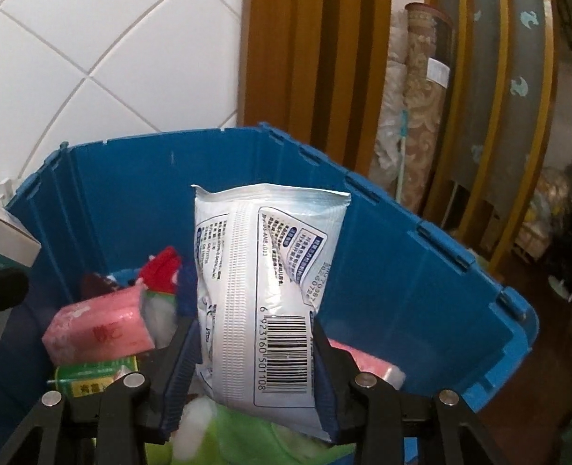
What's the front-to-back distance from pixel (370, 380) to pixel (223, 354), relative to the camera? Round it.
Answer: About 3 cm.
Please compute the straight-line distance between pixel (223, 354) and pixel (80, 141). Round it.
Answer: Looks like 81 cm.
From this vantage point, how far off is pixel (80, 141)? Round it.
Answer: 63 cm or so.
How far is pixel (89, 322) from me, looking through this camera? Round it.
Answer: The depth is 23 cm.
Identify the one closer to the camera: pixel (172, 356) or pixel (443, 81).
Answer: I'd say pixel (172, 356).
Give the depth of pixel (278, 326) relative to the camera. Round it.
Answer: I'd estimate 11 cm.
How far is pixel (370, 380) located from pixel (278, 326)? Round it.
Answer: About 4 cm.
